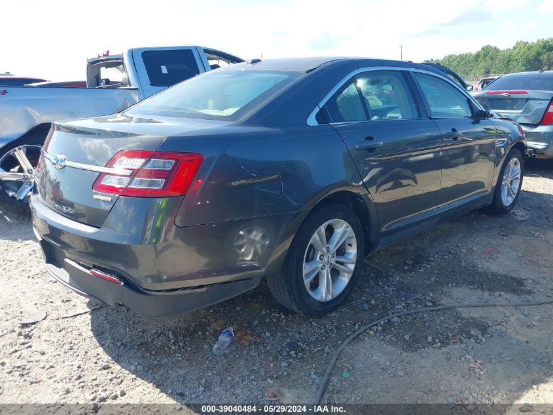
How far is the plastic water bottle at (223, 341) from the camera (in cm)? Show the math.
Edge pixels: (231, 327), (216, 355)
True span ≈ 19.3 cm
Apparent span = √((231 - 216)² + (355 - 327)²) = 32 px
Focal length ≈ 460 px
Depth = focal length × true span / apparent span = 460 × 19.3 / 32 = 277.4 cm
